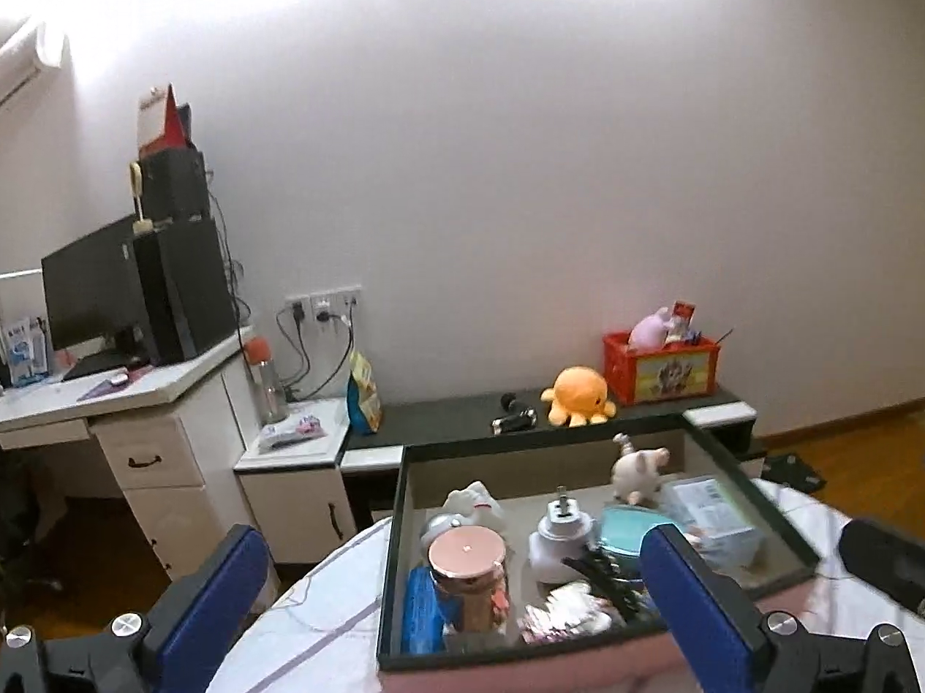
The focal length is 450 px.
Query: How wide is the pink round lid, so I know how far to open the claw? No need to be exact.
Result: ~4 centimeters
